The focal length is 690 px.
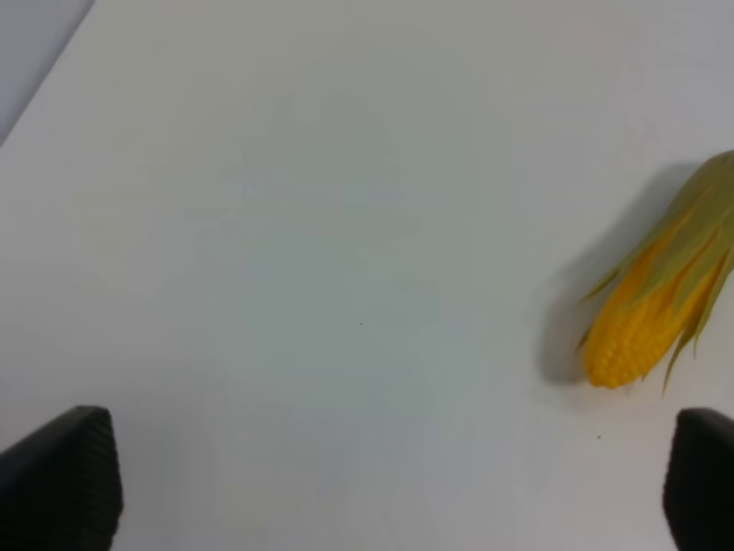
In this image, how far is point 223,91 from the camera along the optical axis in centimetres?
47.2

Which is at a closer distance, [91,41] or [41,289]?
[41,289]

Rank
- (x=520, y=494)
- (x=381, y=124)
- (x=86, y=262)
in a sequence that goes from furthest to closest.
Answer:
1. (x=381, y=124)
2. (x=86, y=262)
3. (x=520, y=494)

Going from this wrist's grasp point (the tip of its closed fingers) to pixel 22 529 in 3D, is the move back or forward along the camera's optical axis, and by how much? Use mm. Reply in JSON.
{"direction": "back", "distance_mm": 31}

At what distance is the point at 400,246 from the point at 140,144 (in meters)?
0.18

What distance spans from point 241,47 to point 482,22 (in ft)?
0.58

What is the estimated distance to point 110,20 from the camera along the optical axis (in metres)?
0.49

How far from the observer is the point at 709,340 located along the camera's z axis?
1.387 feet

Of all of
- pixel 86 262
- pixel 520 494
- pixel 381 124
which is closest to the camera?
pixel 520 494

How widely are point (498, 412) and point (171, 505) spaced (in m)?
0.18

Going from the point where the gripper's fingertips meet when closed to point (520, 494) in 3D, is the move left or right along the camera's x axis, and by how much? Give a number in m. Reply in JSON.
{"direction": "right", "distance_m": 0.074}

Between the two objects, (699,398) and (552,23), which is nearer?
(699,398)

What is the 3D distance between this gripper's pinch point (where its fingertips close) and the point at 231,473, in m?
0.26

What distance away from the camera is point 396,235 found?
439mm

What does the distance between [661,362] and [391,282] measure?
16.6 centimetres

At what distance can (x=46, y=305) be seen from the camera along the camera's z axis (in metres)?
0.40

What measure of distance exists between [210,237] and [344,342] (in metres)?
0.11

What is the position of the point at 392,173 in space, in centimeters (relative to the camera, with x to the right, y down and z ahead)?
(1.3, -7.0, 45.7)

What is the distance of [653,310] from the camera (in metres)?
0.38

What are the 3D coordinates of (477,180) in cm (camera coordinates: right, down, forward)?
(6.9, -6.5, 45.9)

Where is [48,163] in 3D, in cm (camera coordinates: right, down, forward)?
(-20.4, -7.3, 44.2)

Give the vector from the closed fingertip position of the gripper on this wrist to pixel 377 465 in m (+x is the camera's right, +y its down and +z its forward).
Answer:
(-0.001, 0.068, 0.246)

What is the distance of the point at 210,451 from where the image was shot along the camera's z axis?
367 millimetres

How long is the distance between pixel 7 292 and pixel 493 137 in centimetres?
31.7

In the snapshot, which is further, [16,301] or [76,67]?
[76,67]

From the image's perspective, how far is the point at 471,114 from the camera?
0.48 metres

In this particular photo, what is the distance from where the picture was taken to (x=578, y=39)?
1.690 ft
